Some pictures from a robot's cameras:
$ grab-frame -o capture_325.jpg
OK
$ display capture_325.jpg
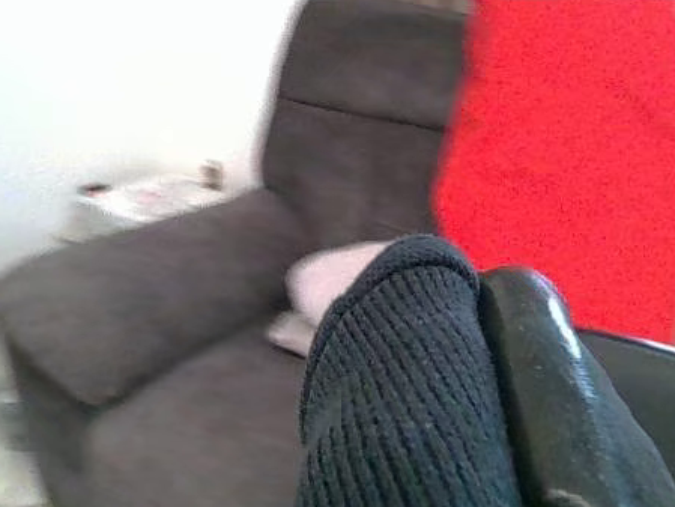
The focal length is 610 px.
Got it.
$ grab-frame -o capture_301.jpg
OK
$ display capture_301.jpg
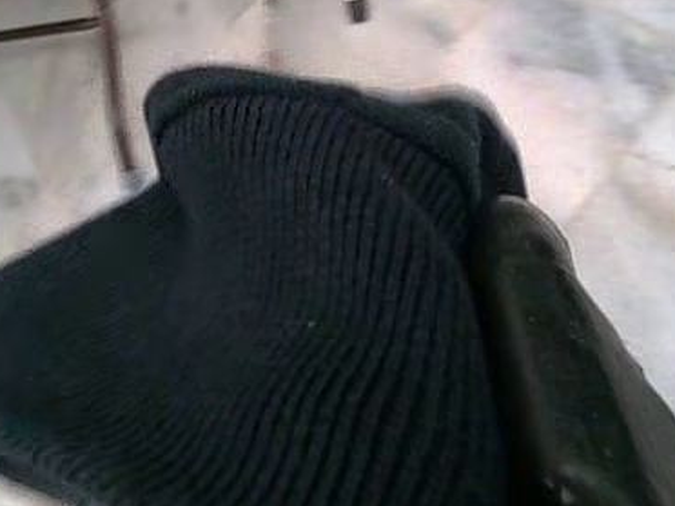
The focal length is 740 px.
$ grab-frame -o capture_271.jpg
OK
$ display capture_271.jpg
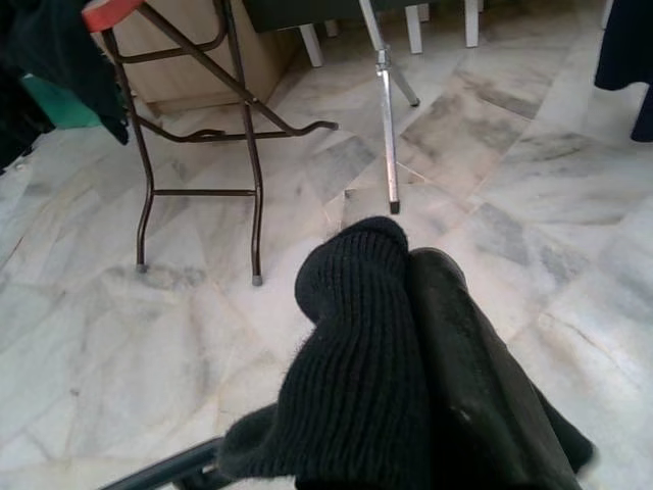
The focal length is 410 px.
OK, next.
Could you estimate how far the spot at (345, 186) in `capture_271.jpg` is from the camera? 1146mm
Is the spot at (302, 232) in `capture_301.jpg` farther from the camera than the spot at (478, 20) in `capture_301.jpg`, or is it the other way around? the spot at (478, 20) in `capture_301.jpg`
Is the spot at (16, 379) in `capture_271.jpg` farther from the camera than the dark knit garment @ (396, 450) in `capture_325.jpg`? yes
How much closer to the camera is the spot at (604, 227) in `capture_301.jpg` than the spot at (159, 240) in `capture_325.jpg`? 129mm
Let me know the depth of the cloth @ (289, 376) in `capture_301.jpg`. 63mm
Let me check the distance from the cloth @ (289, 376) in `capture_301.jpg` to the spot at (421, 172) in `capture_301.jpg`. 28mm
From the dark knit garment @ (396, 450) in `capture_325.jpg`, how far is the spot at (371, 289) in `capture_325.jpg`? 26mm
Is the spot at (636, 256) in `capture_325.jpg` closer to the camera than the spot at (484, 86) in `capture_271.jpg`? yes
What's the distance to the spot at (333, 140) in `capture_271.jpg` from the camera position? 1290mm
